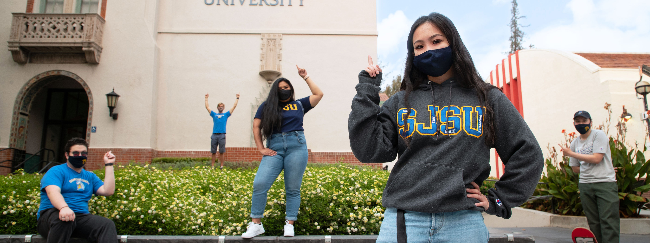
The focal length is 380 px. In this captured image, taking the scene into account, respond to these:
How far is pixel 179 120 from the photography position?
1370 cm

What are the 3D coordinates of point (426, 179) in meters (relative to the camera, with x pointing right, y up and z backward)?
(0.43, -0.25, -1.60)

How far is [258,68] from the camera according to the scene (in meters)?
14.1

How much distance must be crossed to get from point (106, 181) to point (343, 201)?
2.78 meters

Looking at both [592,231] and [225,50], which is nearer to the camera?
[592,231]

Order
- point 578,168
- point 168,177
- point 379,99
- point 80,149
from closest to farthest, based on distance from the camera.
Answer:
point 379,99
point 80,149
point 578,168
point 168,177

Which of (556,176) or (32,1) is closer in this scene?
(556,176)

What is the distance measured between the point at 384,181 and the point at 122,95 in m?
11.1

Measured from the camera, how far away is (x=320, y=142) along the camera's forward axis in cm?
1381

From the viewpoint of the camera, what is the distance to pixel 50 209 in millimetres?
3908

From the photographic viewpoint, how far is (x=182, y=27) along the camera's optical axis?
46.5 feet

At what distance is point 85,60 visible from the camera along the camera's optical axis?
43.3 ft

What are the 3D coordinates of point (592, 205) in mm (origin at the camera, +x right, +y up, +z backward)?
(3356, -1053, -4711)

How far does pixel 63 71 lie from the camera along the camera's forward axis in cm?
1326

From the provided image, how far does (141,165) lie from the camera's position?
39.3 ft

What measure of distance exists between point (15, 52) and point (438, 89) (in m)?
15.7

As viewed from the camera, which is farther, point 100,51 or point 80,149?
point 100,51

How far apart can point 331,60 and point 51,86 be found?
11230mm

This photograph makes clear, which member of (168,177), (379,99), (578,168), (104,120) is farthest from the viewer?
(104,120)

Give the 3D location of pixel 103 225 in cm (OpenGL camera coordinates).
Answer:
(-230, -108, -390)

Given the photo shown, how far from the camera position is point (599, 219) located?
458 centimetres

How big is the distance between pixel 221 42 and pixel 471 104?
13.6 m

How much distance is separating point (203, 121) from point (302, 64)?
419 cm
